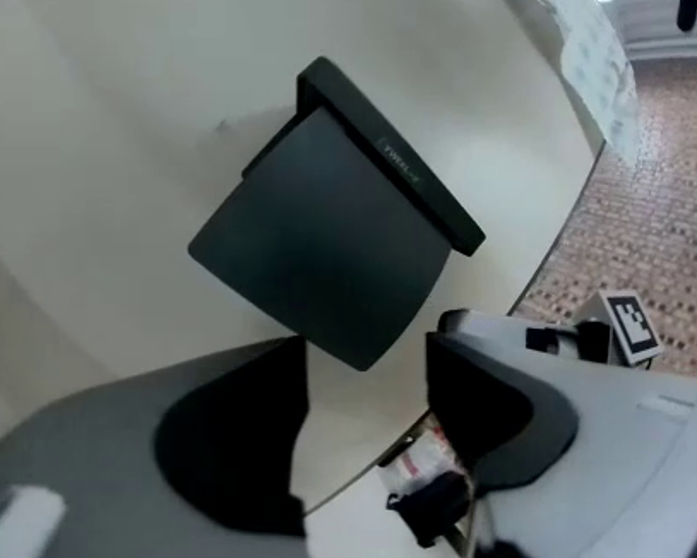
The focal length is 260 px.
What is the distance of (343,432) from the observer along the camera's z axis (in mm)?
344

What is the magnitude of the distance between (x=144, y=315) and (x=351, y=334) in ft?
0.732

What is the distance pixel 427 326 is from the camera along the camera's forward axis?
12.70 inches

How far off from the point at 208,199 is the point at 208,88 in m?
0.105

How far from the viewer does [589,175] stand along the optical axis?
34.1 cm

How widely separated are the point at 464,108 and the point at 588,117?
0.323 metres

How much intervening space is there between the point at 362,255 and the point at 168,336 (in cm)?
23.2

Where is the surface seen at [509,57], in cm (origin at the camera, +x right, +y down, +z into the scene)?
(22.7, -29.6, 23.2)

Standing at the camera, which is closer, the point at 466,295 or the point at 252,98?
the point at 252,98

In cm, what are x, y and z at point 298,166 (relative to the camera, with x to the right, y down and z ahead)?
(-2.7, -5.8, 12.5)

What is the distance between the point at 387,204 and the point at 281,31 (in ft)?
0.693

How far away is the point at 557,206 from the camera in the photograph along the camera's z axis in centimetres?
33.3

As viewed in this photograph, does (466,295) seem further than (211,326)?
Yes

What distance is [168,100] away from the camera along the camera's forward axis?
17.2 centimetres

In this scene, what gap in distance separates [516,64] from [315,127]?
35.3cm

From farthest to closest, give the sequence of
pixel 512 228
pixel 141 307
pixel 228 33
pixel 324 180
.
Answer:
pixel 512 228, pixel 141 307, pixel 228 33, pixel 324 180

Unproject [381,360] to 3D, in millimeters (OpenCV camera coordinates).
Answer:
(39, 101, 320)

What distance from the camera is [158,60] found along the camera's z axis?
155 mm

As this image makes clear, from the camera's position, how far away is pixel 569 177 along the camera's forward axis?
0.325 metres

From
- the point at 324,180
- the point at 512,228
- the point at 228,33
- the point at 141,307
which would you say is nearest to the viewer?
the point at 324,180

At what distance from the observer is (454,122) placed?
246mm

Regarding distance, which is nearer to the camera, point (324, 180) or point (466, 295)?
point (324, 180)

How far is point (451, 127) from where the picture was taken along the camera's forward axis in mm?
247
